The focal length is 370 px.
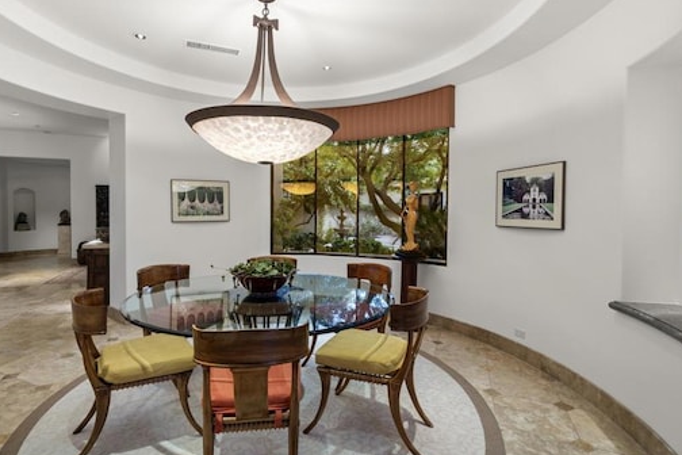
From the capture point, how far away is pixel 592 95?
9.61ft

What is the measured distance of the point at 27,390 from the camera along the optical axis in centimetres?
277

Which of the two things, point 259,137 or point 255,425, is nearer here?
point 255,425

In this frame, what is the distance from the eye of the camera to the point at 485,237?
411 cm

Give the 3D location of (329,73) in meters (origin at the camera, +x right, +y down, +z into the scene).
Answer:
(-0.16, -1.86, 4.42)

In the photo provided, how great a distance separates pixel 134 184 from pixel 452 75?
3973mm

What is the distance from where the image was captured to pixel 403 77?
437cm

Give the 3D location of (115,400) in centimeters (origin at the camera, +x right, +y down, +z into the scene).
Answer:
(-173, 132, 273)

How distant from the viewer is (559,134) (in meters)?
3.24

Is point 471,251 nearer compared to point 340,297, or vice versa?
point 340,297

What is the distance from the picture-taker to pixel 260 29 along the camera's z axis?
269 cm

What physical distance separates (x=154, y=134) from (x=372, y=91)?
2.85 m

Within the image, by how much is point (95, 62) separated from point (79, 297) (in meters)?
2.69

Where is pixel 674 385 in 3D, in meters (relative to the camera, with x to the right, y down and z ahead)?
(1.81, 0.86, 2.20)

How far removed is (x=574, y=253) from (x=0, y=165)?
12342mm

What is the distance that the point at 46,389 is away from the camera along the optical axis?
2.81 metres

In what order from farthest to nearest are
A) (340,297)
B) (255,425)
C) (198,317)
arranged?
1. (340,297)
2. (198,317)
3. (255,425)

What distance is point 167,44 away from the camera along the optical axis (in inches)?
139

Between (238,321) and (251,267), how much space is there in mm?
615

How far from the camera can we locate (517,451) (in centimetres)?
234

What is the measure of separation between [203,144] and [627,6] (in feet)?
14.6

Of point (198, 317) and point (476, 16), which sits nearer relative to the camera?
point (198, 317)

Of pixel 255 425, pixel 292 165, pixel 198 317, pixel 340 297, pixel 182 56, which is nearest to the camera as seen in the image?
pixel 255 425
